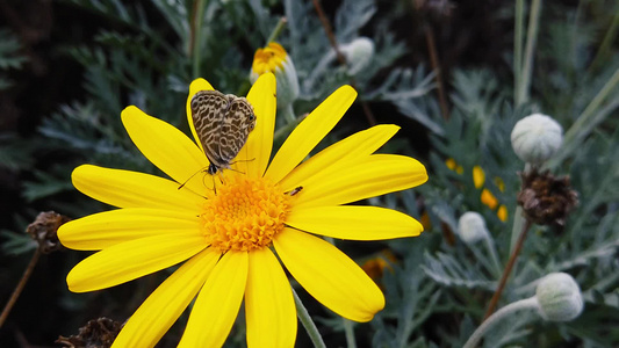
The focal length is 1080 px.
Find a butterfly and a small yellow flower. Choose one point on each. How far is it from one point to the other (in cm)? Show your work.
Butterfly: at (221, 125), depth ≈ 17.6 cm
Small yellow flower: at (279, 69), depth ≈ 19.4 cm
Offset in the image plane ≈ 1.4 cm
Depth offset = 19.4 - 17.6 = 1.8 cm
Distance = √(offset in the image plane² + depth offset²) = √(1.4² + 1.8²) = 2.3 cm
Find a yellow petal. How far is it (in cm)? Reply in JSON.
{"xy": [124, 226], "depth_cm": 17.5}
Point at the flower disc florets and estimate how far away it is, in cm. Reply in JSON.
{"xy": [244, 215], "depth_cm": 18.1}
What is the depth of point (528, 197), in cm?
18.4
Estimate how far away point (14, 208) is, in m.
0.260
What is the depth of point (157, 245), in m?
0.174
